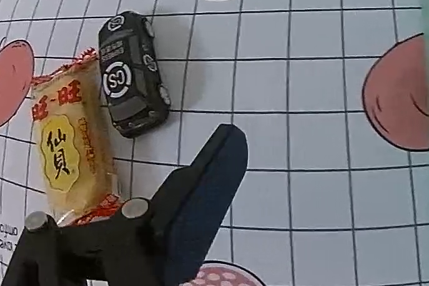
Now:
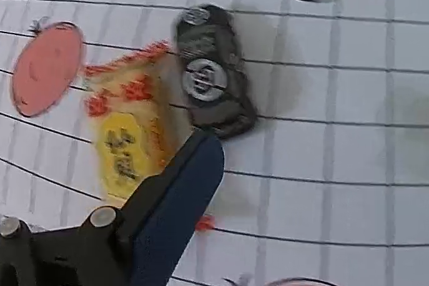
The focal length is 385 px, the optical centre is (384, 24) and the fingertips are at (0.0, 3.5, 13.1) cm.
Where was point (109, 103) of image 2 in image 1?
[48, 108]
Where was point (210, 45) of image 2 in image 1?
[121, 48]
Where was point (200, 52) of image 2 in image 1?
[113, 55]
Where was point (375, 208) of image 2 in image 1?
[277, 194]
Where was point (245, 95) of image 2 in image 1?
[156, 92]
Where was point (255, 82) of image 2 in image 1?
[167, 79]
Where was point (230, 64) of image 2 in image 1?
[141, 64]
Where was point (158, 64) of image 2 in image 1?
[89, 70]
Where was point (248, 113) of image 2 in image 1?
[157, 107]
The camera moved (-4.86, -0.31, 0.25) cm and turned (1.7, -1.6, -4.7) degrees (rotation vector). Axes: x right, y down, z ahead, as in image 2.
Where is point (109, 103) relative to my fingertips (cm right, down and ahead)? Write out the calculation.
Match in image 1: (48, 108)
Lens distortion: too large to triangulate
Depth by eye ≈ 14.3 cm
Right of the camera ≈ -12.8 cm
Down from the camera ≈ 3.7 cm
Offset = (right, down, depth) − fingertips = (-12.8, 3.7, 14.3) − (0.0, 3.5, 13.1) = (-12.8, 0.2, 1.2) cm
Between the fingers? no
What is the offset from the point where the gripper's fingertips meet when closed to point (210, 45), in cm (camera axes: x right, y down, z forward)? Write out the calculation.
Match in image 1: (121, 48)
Lens distortion: too large to triangulate
Depth by eye ≈ 16.0 cm
Right of the camera ≈ -7.8 cm
Down from the camera ≈ 0.9 cm
Offset = (right, down, depth) − fingertips = (-7.8, 0.9, 16.0) − (0.0, 3.5, 13.1) = (-7.8, -2.6, 2.9) cm
Between the fingers? no
